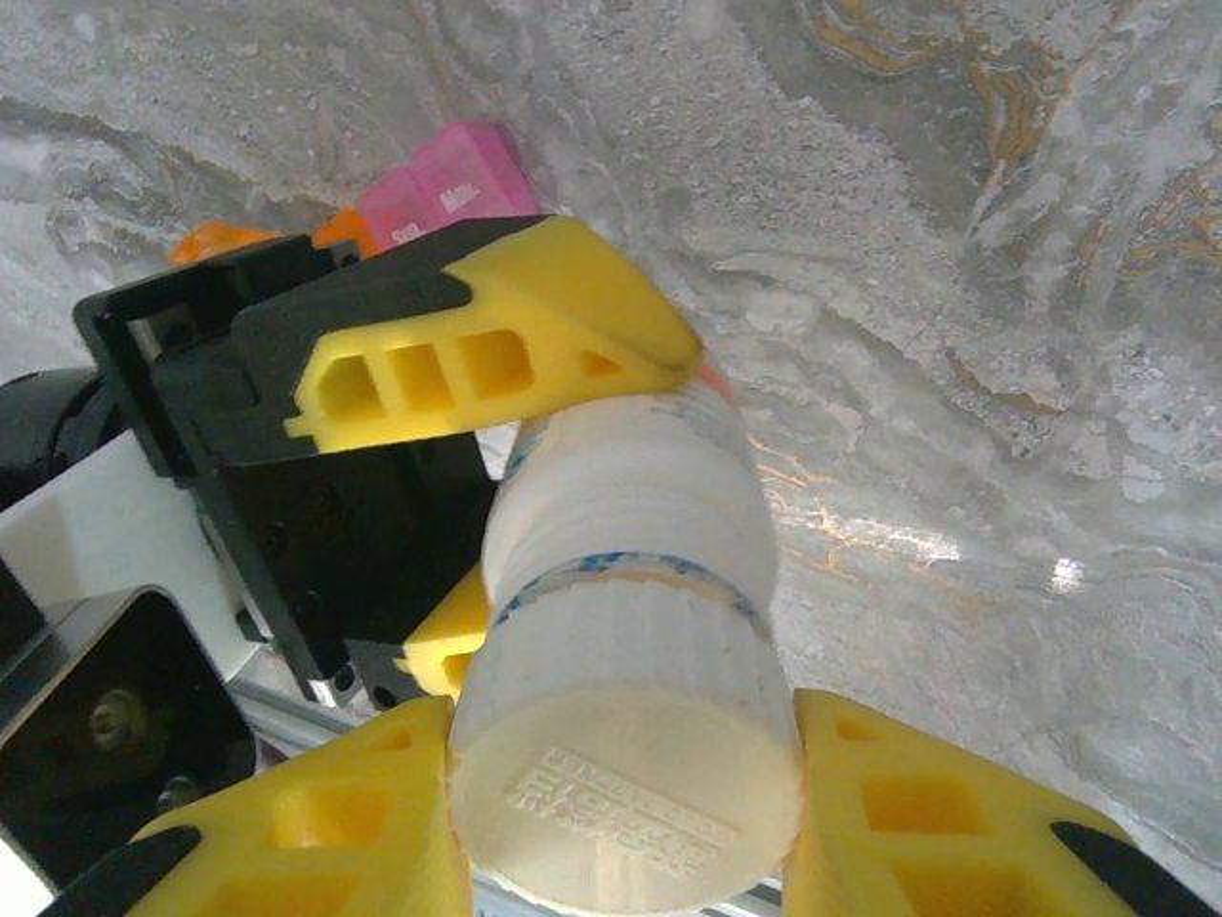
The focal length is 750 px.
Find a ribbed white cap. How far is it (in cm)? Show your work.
Location: (625, 782)
Endpoints: (451, 746), (799, 746)
Span in pixels = 799 - 451 = 348 px
Real span ≈ 3.5 cm
Distance = focal length * real span / span in pixels = 750 * 3.5 / 348 = 7.5 cm
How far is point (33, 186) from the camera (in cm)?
35.6
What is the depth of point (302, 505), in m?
0.146
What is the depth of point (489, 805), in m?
0.072
